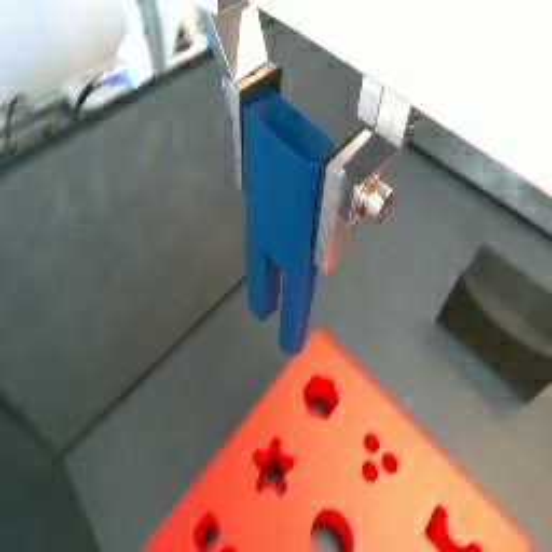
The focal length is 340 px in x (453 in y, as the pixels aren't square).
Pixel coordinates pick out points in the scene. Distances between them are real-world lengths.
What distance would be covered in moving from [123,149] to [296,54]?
27.4cm

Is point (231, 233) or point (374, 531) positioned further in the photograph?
point (231, 233)

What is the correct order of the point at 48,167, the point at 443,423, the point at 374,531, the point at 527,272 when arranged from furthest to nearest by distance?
the point at 527,272 → the point at 443,423 → the point at 48,167 → the point at 374,531

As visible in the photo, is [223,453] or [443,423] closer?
[223,453]

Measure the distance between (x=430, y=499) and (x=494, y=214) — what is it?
392 millimetres

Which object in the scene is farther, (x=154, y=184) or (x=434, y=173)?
(x=434, y=173)

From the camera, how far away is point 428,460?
0.309m

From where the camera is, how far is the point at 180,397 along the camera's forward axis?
390 mm

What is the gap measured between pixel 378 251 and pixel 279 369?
0.678ft

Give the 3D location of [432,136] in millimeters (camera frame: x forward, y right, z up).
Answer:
(590, 287, 187)

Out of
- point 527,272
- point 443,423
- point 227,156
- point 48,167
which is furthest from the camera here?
point 527,272

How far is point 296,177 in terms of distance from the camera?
11.8cm

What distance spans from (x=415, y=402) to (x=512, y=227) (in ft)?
0.981

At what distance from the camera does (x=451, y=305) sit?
411 mm

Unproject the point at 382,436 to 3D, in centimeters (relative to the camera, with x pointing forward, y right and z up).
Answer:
(32.0, 10.8, -11.3)

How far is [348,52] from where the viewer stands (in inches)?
3.40

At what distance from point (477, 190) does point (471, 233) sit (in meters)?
0.082

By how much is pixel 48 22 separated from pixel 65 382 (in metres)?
0.654

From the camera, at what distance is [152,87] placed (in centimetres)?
39.6

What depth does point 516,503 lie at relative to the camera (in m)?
0.339

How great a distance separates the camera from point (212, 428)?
37.4cm

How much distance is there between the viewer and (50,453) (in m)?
0.345

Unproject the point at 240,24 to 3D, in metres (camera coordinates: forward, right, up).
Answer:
(0.120, -0.010, 0.068)
